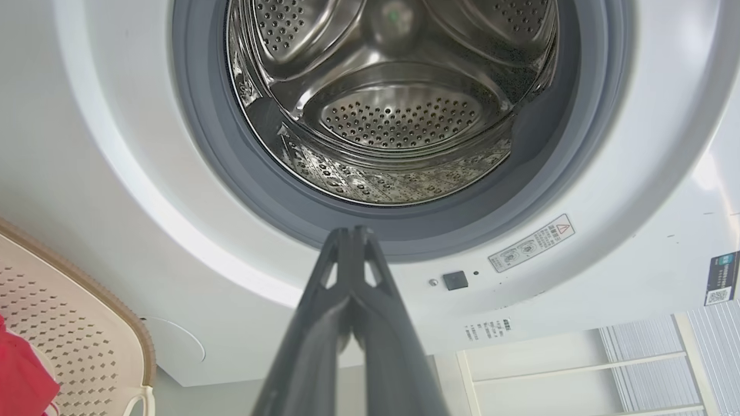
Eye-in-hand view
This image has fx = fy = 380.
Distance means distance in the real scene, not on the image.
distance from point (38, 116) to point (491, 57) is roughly 61.5 cm
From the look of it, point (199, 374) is 53.6 cm from the camera.
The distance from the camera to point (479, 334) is 41.9 cm.
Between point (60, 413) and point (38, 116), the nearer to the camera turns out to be point (38, 116).
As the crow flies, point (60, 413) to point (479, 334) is 47.5 cm.
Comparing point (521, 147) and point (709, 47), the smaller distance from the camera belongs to point (709, 47).
